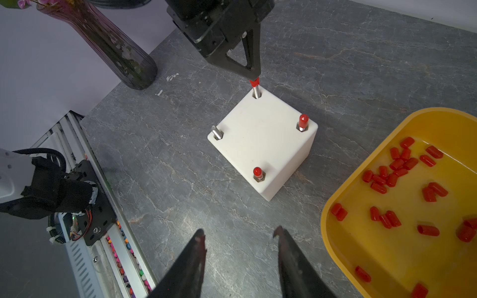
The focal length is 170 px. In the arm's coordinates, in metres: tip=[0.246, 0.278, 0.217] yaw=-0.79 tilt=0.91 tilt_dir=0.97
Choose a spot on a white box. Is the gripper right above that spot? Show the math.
White box: at (262, 141)
Going straight down, the gripper lands at: (270, 231)
Error right in the picture ≈ 0.005 m, ignoring height (the point only appears left of the landing spot because of the viewpoint)
Error up in the picture ≈ 0.100 m
Picture right, in the arm's axes = (cos(yaw), sin(yaw)) = (cos(-0.79), sin(-0.79)) = (0.704, -0.710)
Picture up, in the arm's axes = (-sin(yaw), cos(yaw)) = (0.710, 0.704)
Move = error right · picture right + error up · picture up = 0.005 · (0.704, -0.710) + 0.100 · (0.710, 0.704) = (0.075, 0.067) m
New position = tip + move = (0.246, 0.278) + (0.075, 0.067) = (0.321, 0.345) m
Distance to move = √(0.075² + 0.067²) = 0.101 m
Lined up (within 0.02 m)? 0.101 ≥ 0.02, so no
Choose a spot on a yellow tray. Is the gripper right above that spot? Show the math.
Yellow tray: at (403, 258)
Going straight down, the gripper lands at: (270, 231)
Error right in the picture ≈ 0.175 m
Error up in the picture ≈ -0.029 m
Picture right, in the arm's axes = (cos(yaw), sin(yaw)) = (cos(-0.79), sin(-0.79)) = (0.704, -0.710)
Picture up, in the arm's axes = (-sin(yaw), cos(yaw)) = (0.710, 0.704)
Move = error right · picture right + error up · picture up = 0.175 · (0.704, -0.710) + (-0.029) · (0.710, 0.704) = (0.103, -0.145) m
New position = tip + move = (0.246, 0.278) + (0.103, -0.145) = (0.349, 0.133) m
Distance to move = √(0.103² + (-0.145)²) = 0.178 m
Lined up (within 0.02 m)? 0.178 ≥ 0.02, so no
